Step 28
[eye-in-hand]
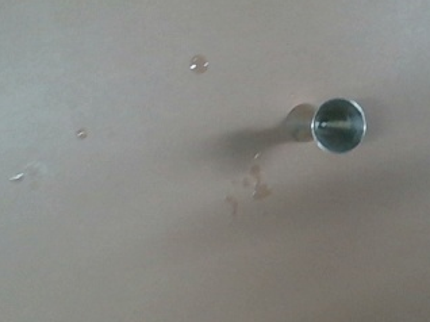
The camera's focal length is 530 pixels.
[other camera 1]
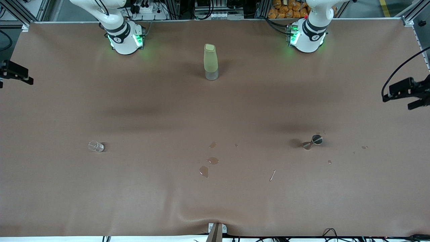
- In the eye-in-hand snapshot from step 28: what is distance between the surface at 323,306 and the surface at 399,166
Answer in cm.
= 17.8
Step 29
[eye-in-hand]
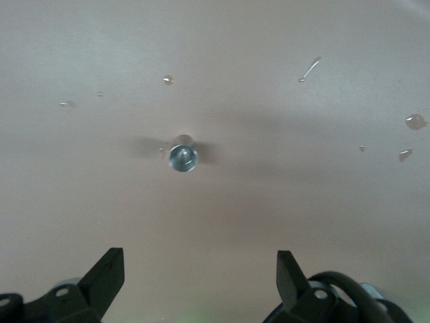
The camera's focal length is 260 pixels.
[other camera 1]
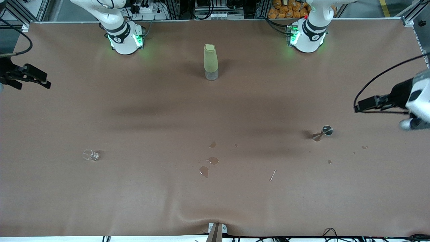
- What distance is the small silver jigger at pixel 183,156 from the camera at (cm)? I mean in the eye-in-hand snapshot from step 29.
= 43.9
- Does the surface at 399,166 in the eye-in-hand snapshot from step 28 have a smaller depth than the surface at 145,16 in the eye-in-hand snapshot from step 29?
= no
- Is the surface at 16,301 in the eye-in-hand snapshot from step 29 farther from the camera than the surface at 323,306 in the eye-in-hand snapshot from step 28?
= no
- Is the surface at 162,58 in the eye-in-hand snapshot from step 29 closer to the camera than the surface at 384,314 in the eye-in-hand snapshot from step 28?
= yes
